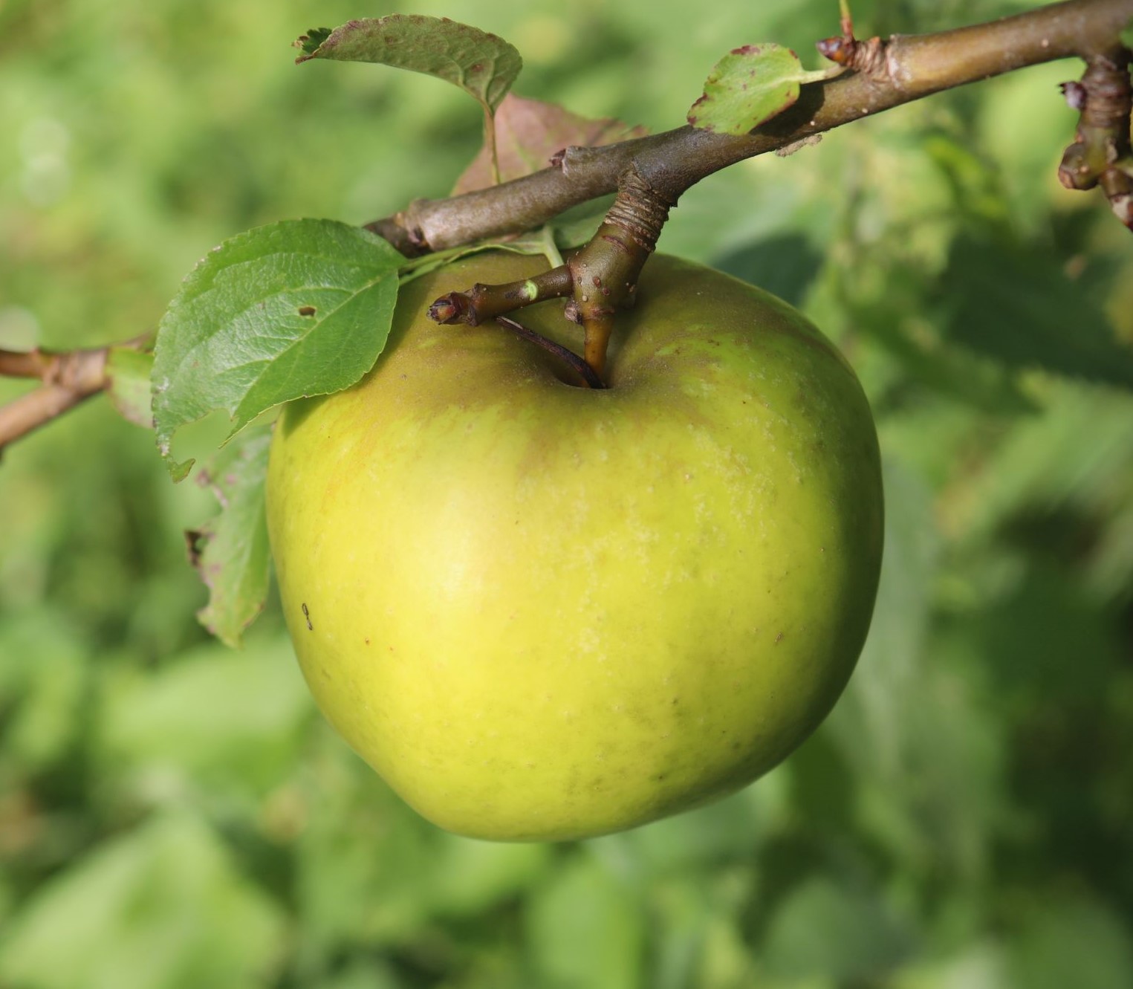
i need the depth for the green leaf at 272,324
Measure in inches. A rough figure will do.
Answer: 9
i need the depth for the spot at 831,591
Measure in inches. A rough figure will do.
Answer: 9
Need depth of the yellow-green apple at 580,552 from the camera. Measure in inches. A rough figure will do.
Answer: 9
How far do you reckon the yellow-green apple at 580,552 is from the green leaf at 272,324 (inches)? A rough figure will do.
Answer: 2
